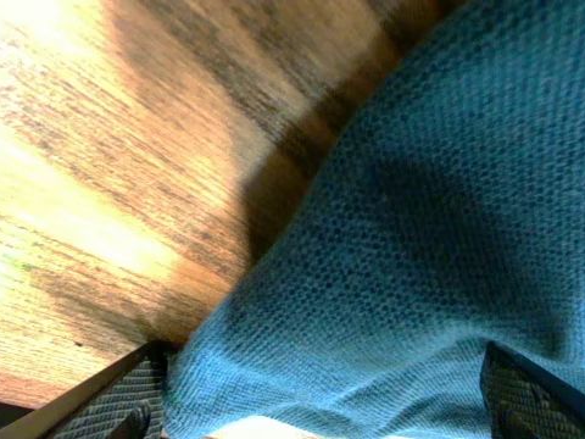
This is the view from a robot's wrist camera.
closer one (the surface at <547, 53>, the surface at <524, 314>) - the surface at <547, 53>
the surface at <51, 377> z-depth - 11.1 centimeters
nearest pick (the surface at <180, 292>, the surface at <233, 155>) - the surface at <233, 155>
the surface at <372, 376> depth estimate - 8.0 centimeters
